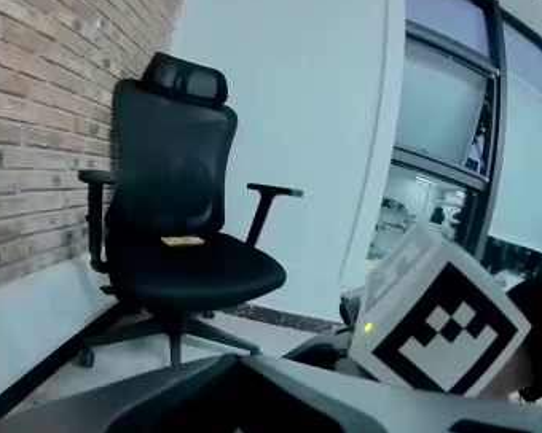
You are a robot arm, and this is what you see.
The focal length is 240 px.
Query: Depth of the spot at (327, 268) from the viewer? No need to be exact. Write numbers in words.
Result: One hundred nineteen centimetres.
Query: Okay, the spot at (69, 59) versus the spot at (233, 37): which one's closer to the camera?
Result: The spot at (69, 59).
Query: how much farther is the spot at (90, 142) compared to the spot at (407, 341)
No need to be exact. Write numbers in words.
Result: Fifty-eight centimetres.
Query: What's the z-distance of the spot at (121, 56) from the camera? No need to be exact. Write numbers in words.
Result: Seventy-two centimetres.
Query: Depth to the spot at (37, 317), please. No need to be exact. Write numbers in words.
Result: Forty-seven centimetres.
